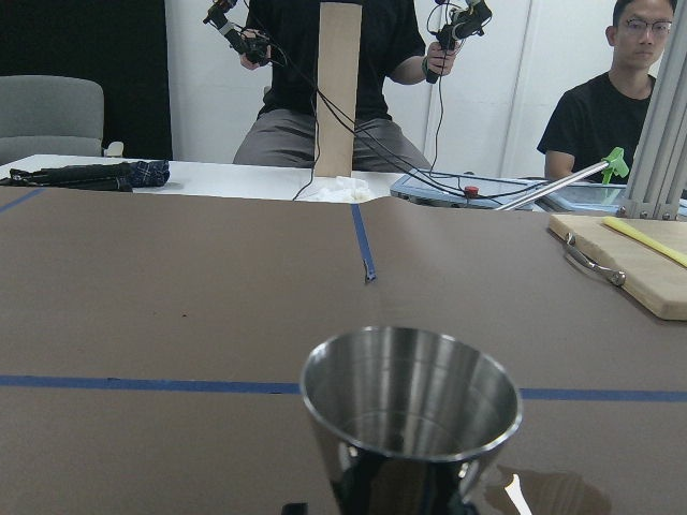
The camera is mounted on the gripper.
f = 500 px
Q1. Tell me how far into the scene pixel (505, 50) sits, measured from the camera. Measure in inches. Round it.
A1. 94 inches.

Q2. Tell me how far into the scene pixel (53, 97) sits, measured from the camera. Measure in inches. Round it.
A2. 82 inches.

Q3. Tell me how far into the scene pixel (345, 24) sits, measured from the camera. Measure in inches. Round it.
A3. 45 inches.

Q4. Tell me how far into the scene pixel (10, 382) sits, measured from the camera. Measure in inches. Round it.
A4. 11 inches.

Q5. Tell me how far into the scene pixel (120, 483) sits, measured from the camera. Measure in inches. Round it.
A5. 9 inches.

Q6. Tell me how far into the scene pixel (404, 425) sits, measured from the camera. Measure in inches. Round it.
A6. 6 inches.

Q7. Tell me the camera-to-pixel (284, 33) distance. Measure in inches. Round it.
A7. 58 inches.

